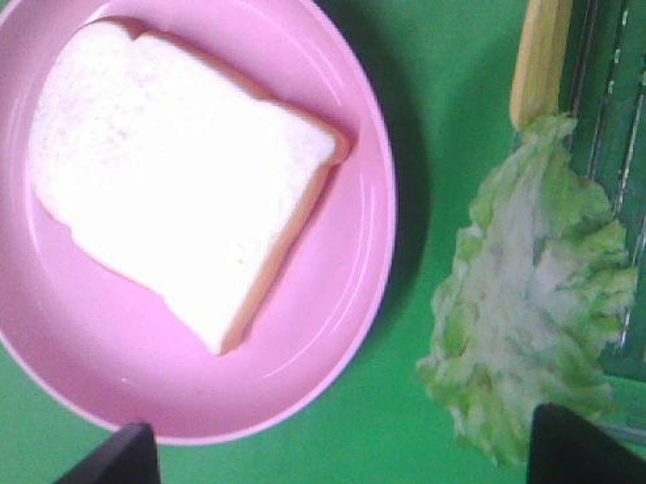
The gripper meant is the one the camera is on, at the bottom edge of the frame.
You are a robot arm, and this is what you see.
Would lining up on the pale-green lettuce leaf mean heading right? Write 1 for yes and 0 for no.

1

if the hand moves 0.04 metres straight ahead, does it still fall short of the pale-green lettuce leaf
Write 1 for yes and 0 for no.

1

